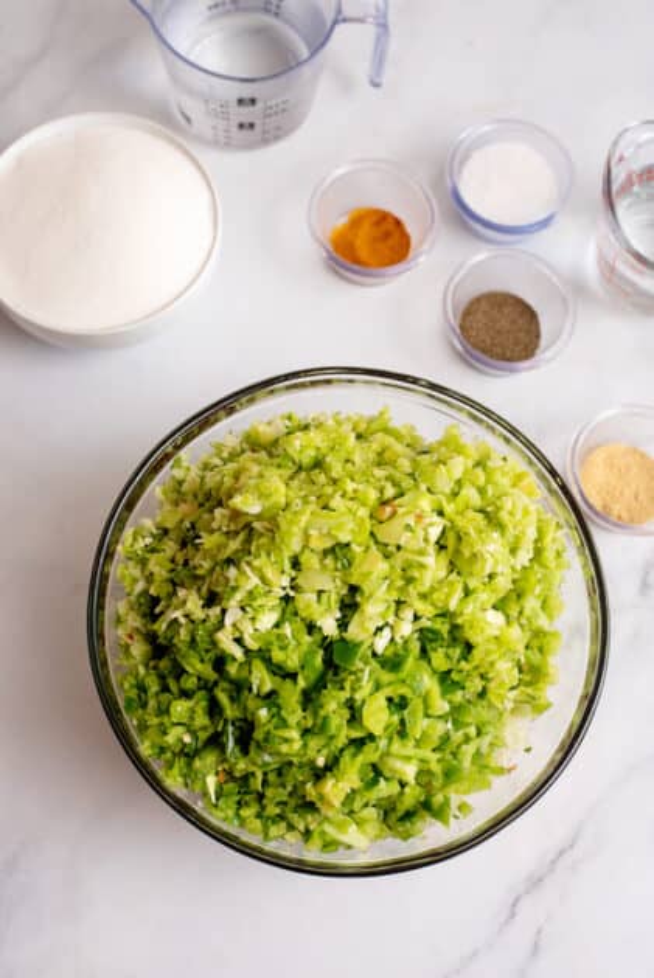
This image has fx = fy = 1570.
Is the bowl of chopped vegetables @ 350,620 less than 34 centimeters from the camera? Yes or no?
No
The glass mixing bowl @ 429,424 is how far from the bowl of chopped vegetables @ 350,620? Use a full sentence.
The straight-line distance between the bowl of chopped vegetables @ 350,620 and the glass mixing bowl @ 429,424 is 156 millimeters.
